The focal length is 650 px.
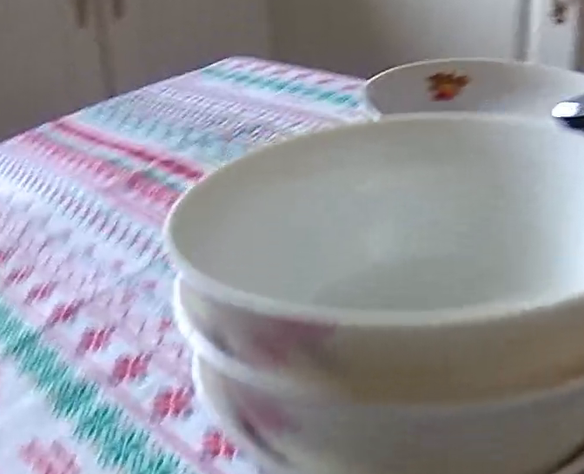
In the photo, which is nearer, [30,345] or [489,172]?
[489,172]

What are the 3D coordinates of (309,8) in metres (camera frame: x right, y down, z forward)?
(0.025, -0.445, 1.196)

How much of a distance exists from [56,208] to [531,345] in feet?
1.088

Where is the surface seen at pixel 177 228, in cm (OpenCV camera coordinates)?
(-2.4, -0.2, 13.5)

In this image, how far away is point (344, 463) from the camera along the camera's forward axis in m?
0.109

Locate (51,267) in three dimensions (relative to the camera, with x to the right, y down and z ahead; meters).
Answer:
(-0.120, 0.011, 0.310)

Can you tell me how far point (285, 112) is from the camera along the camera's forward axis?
19.09 inches

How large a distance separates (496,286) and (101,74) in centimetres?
101.6

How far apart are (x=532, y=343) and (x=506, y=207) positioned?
0.081 metres

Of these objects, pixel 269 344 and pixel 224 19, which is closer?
pixel 269 344

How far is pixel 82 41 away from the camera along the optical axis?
101.4 centimetres

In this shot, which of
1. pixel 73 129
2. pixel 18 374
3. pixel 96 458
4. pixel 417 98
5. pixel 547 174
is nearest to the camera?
pixel 547 174

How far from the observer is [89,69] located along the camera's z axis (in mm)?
1041

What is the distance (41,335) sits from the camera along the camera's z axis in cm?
25.9

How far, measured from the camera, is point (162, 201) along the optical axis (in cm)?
36.2

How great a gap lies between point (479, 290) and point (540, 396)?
0.074 meters

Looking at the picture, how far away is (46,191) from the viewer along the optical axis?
1.304 ft

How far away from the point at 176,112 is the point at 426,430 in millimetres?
446

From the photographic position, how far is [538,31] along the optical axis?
87.5 cm

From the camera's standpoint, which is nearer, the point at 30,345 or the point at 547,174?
the point at 547,174

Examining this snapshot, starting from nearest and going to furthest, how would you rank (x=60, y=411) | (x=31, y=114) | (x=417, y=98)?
1. (x=60, y=411)
2. (x=417, y=98)
3. (x=31, y=114)

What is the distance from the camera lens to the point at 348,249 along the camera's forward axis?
176 millimetres

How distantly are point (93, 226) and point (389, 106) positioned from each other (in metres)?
0.180
